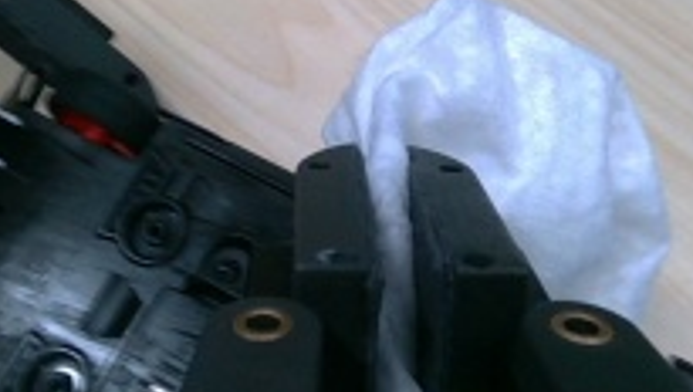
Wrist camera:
Operator: distance from the white wipe near [532, 153] to point [346, 204], in inches? Digits only.
Robot: 1.4
Operator: Which of point [640, 370] and the white wipe near [532, 153] is the camera farther from?
Robot: white wipe near [532, 153]
Operator: What is the distance between point [275, 136] and point [52, 285], measured point to point, in inches? Digits only.
Robot: 2.8
Operator: camera to point [346, 204] distance pls
Answer in inches. Digits only.
Robot: 3.3
Operator: Given point [329, 282] and point [180, 79], return the one closer to the camera.
Robot: point [329, 282]
Operator: Point [275, 136] closer than 20in to the lens?
Robot: Yes
Operator: What distance is point [52, 285] from the camera at, in inches? Digits only.
Robot: 4.5
Operator: Point [640, 370] and point [329, 282]: distance, in inches? Digits only.
Robot: 1.1
